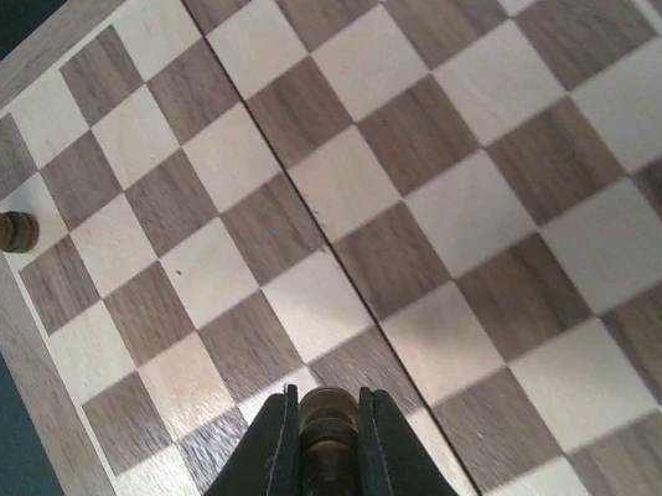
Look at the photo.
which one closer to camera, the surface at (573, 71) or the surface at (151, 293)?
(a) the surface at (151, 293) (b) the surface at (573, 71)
(b) the surface at (573, 71)
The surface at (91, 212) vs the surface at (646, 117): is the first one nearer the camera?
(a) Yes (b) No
(b) No
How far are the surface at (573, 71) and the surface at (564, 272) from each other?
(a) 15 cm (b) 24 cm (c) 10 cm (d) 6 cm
(d) 6 cm
